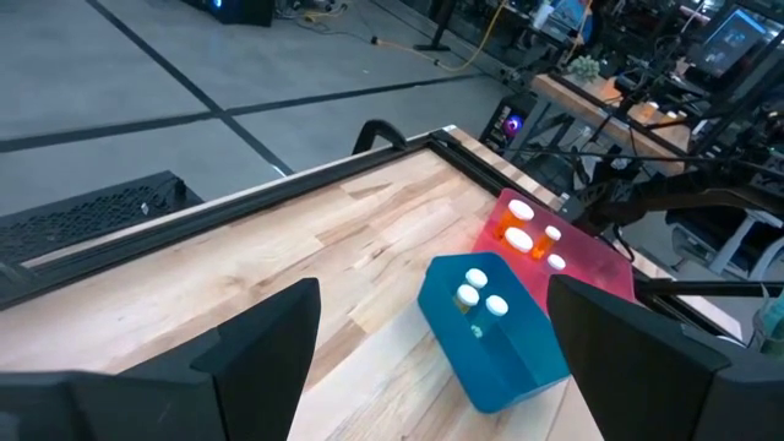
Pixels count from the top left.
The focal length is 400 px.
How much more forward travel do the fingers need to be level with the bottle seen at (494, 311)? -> 32.3 centimetres
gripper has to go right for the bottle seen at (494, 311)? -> yes
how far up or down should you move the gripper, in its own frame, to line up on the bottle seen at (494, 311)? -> down: 21.0 centimetres
